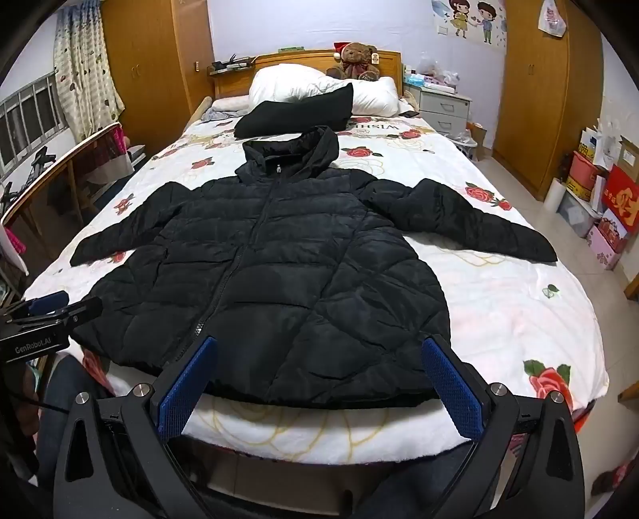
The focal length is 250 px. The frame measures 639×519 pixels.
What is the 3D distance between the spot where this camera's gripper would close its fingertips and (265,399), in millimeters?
88

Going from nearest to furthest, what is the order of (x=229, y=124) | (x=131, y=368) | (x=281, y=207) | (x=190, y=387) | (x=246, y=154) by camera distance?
1. (x=190, y=387)
2. (x=131, y=368)
3. (x=281, y=207)
4. (x=246, y=154)
5. (x=229, y=124)

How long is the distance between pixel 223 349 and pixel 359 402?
5.00 inches

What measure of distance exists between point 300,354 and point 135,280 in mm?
285

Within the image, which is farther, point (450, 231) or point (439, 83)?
point (439, 83)

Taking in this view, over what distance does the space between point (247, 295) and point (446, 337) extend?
0.211 meters

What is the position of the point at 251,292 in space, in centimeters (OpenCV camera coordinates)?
(-7.4, 2.7, 26.3)

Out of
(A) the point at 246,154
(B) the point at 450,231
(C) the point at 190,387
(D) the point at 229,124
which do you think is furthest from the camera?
(D) the point at 229,124

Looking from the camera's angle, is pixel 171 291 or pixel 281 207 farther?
pixel 281 207

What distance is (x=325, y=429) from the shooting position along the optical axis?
178mm

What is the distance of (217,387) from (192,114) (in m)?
1.784

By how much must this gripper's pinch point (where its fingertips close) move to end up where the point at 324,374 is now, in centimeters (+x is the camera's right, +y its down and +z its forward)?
(0.4, 4.7, 5.0)

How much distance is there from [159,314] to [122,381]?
105 millimetres

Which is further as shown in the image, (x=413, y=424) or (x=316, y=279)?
(x=316, y=279)

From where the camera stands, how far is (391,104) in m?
1.072

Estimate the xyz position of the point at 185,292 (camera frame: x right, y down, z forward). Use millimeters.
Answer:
(-164, 30, 271)

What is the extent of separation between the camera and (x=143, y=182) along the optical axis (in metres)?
0.781

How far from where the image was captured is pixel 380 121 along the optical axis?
105.4cm

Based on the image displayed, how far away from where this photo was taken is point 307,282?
0.273 m

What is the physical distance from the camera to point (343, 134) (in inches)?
36.04

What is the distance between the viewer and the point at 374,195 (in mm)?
449

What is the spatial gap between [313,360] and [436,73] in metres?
2.066

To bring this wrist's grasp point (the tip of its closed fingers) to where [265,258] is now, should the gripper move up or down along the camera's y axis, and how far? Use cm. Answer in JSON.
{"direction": "up", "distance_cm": 5.0}

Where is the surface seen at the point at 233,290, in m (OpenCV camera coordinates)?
(-0.096, 0.026, 0.267)

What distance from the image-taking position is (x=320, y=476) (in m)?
0.427

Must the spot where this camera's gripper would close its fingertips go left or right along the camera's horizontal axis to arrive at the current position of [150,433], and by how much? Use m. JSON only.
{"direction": "left", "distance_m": 0.049}

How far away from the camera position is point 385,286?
0.250 metres
